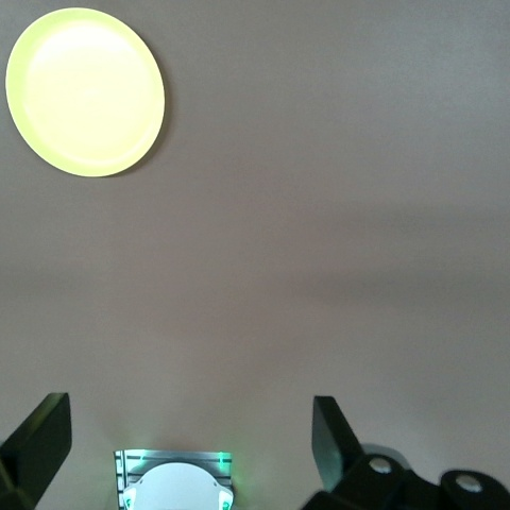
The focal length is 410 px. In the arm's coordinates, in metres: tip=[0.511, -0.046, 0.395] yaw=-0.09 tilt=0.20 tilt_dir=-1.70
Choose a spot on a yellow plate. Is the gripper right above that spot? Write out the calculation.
Yellow plate: at (85, 89)
Going straight down, the gripper lands at: (214, 207)
Error right in the picture ≈ -0.152 m
Error up in the picture ≈ 0.148 m
Picture right, in the arm's axes = (cos(yaw), sin(yaw)) = (cos(-0.09), sin(-0.09)) = (0.996, -0.090)
Picture up, in the arm's axes = (-sin(yaw), cos(yaw)) = (0.090, 0.996)
Move = error right × picture right + error up × picture up = -0.152 × (0.996, -0.090) + 0.148 × (0.090, 0.996) = (-0.138, 0.161) m
Target = tip + move = (0.511, -0.046) + (-0.138, 0.161) = (0.373, 0.115) m
Length of the move = √((-0.138)² + 0.161²) = 0.212 m
Lined up (within 0.02 m)? 0.212 ≥ 0.02, so no
